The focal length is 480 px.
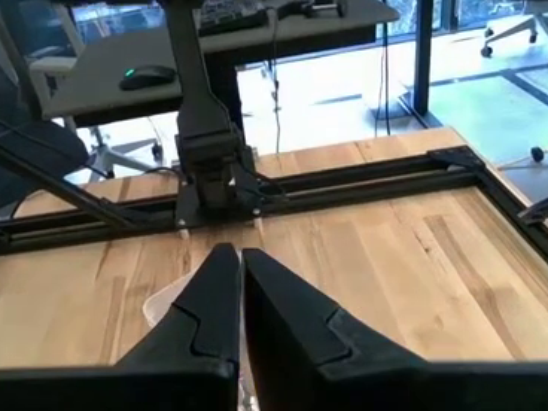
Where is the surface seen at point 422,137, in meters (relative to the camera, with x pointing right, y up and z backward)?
(0.241, 0.114, -0.839)

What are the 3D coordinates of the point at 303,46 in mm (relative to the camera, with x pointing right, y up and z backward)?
(57, 328, -998)

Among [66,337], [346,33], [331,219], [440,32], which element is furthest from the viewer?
[440,32]

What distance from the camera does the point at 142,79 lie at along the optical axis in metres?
1.046

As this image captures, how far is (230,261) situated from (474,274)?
0.548 metres

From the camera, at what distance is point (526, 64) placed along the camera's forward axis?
325.4 centimetres

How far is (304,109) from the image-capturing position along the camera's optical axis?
116.62 inches

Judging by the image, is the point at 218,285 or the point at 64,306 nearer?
the point at 218,285

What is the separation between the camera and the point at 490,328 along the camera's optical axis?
0.523 meters

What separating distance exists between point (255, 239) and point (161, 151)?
192.1cm

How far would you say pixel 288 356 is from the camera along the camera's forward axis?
7.3 cm

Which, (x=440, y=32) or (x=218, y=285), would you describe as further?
(x=440, y=32)

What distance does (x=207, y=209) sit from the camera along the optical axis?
69.4cm

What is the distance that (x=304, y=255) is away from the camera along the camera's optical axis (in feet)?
2.086

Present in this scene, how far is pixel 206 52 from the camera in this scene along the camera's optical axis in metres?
0.967

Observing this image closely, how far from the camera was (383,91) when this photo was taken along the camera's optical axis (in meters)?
3.046

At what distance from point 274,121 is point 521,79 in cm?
150.8

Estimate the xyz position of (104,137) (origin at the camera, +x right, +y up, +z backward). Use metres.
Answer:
(-0.979, 0.391, -2.671)

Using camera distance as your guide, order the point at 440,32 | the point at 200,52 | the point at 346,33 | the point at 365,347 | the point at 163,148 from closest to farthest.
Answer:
the point at 365,347 → the point at 200,52 → the point at 346,33 → the point at 163,148 → the point at 440,32

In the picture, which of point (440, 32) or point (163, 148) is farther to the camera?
point (440, 32)

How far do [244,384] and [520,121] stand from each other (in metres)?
2.622

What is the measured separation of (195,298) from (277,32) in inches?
39.14

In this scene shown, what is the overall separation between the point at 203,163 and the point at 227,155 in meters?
0.034
